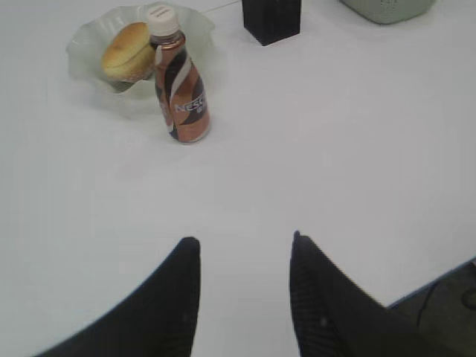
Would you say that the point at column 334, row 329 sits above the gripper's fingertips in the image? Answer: no
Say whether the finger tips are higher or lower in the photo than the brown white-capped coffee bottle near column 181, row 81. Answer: lower
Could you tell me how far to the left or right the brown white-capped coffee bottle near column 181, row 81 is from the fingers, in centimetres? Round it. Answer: left by 7
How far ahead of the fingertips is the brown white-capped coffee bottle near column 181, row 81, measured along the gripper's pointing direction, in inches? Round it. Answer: 12
